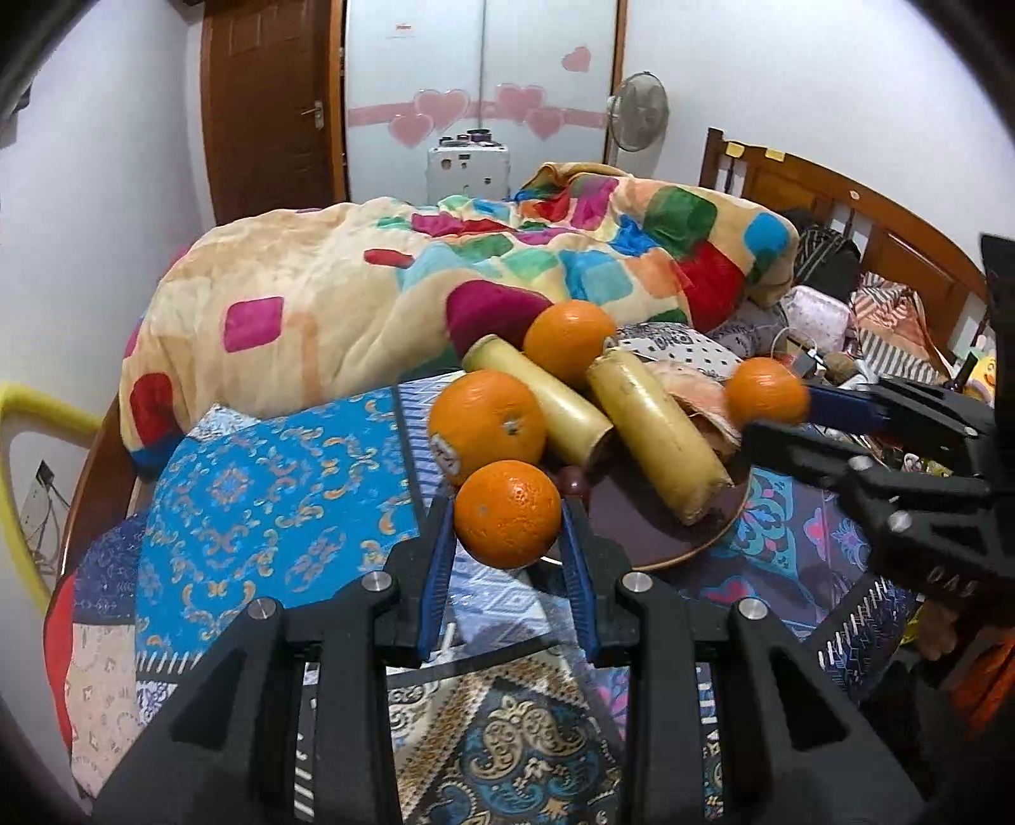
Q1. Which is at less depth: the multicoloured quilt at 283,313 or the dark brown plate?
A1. dark brown plate

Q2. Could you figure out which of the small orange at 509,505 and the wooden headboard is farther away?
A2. wooden headboard

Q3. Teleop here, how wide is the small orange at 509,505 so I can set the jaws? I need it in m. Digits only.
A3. 0.03

